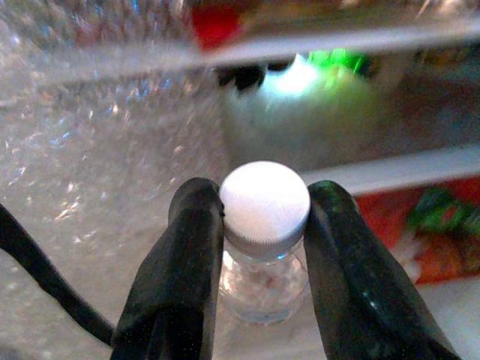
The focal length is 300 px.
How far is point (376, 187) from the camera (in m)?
0.300
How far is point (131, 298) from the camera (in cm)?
6.3
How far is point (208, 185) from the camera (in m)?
0.095
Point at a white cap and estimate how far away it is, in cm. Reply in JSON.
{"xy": [264, 195], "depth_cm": 9.2}
